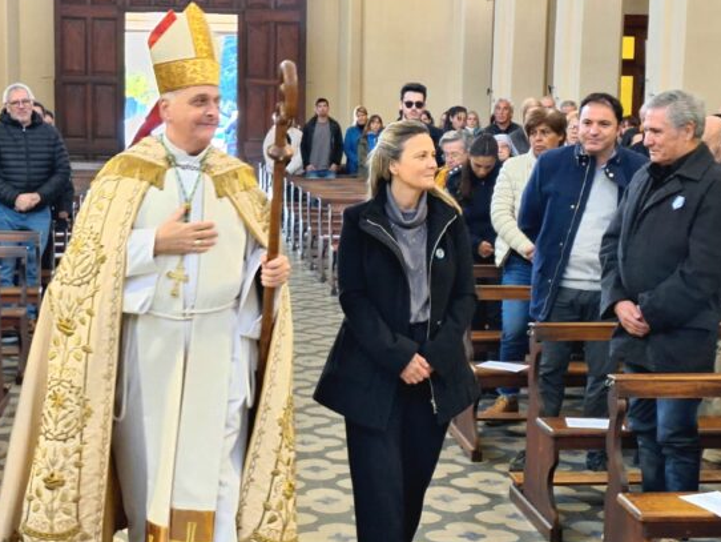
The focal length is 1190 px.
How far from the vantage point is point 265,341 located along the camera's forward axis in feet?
11.9

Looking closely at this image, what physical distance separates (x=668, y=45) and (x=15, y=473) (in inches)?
351

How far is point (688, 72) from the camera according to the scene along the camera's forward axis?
1092cm

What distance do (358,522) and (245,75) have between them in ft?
53.5

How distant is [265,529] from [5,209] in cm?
534

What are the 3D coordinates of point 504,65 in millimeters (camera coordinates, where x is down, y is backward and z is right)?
(-2914, -16924, 2051)

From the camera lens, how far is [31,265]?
814cm

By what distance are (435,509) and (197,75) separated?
8.15 feet

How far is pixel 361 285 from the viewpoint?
3831 mm

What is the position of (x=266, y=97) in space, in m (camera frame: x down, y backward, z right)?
(-2.88, -19.71, -1.56)

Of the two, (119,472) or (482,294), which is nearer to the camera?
(119,472)

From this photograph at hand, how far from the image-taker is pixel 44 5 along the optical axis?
1961 cm

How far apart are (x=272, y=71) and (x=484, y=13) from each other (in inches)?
144

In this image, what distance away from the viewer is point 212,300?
3.56 meters

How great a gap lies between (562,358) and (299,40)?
49.0ft

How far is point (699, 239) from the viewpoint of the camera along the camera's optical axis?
13.9 feet

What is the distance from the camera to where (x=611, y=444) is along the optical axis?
4.08m

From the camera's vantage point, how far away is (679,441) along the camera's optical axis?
4.30m

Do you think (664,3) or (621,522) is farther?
(664,3)

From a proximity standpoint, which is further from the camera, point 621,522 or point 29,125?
point 29,125

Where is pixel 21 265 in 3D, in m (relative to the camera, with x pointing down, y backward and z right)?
(-0.03, -7.11, -2.04)

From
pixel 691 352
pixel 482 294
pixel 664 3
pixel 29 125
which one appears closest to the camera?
pixel 691 352

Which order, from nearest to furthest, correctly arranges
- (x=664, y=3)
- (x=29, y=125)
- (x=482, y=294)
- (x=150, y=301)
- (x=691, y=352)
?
(x=150, y=301) → (x=691, y=352) → (x=482, y=294) → (x=29, y=125) → (x=664, y=3)
